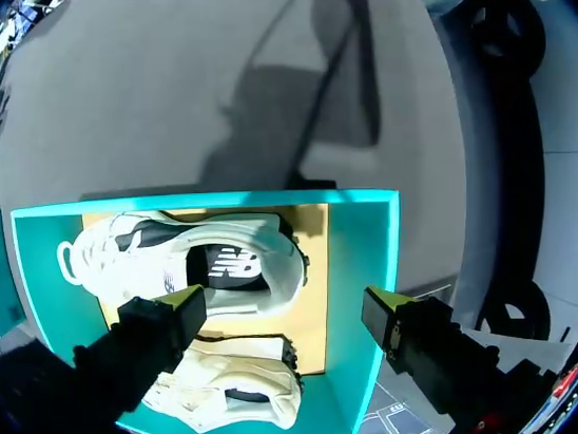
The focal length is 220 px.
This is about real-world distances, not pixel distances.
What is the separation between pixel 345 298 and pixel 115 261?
0.770ft

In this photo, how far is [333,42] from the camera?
248 millimetres

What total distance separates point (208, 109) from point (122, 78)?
0.165 m

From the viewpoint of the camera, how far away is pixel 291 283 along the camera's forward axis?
15.6 cm

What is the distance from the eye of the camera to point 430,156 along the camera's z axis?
0.289 m

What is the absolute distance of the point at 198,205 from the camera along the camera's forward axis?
118mm

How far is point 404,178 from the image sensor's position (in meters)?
0.285

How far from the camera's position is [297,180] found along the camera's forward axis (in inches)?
10.43

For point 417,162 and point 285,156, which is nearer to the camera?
point 285,156

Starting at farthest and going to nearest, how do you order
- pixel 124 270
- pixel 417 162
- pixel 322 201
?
pixel 417 162 → pixel 124 270 → pixel 322 201

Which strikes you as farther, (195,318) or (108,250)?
(108,250)

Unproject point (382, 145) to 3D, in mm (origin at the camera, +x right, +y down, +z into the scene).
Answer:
(127, -97, 274)

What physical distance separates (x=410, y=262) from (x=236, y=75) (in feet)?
1.198

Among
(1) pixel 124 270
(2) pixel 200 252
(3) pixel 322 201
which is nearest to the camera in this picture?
(3) pixel 322 201

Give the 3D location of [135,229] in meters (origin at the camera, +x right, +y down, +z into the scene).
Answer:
(-0.152, 0.014, 0.184)

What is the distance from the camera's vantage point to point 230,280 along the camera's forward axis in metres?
0.214

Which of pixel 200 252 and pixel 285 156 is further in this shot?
pixel 285 156

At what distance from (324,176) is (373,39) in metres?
0.251

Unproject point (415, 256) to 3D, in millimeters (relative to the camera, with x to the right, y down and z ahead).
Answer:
(196, 62, 305)

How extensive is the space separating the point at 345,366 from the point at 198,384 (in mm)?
170

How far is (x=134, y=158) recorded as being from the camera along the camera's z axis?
0.232 meters

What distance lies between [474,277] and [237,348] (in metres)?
0.471

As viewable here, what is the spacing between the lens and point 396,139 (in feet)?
0.907
